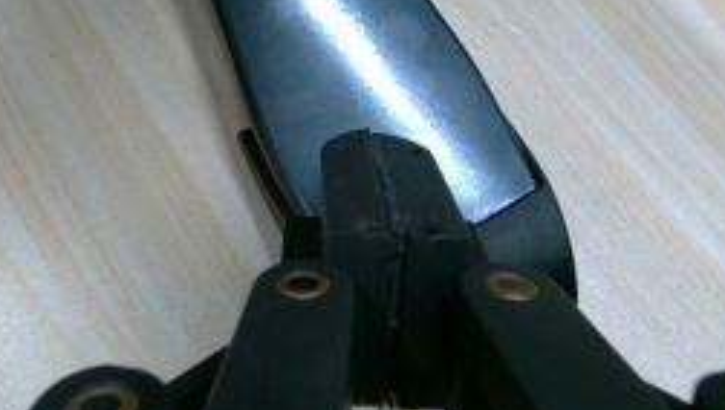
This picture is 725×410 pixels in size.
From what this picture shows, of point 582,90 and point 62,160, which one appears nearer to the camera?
point 62,160

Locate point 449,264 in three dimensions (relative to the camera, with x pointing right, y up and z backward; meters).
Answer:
(0.010, -0.007, -0.078)

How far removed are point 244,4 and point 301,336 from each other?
0.084 meters

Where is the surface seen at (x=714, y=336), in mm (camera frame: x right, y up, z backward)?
(68, -25, -131)

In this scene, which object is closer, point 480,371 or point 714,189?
point 480,371

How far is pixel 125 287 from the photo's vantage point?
118mm

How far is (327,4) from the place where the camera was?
0.415ft

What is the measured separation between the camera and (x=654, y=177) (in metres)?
0.140

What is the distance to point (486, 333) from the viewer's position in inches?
2.64

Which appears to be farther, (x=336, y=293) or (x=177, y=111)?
(x=177, y=111)

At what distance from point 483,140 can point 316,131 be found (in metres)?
0.032

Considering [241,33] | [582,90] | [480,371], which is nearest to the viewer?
[480,371]

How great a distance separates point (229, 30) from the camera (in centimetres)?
12.4

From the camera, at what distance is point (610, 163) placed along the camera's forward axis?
0.140m

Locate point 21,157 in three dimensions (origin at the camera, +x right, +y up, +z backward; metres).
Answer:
(-0.070, 0.010, -0.124)

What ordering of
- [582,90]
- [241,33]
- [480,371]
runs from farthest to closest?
[582,90], [241,33], [480,371]

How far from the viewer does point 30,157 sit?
12.4cm

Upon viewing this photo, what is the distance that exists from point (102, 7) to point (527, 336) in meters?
0.119

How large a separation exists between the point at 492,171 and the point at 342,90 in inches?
1.27

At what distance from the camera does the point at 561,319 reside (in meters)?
0.069

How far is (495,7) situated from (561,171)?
0.043 metres

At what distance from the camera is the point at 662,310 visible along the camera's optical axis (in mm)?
131

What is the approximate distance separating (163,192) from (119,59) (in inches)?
1.32
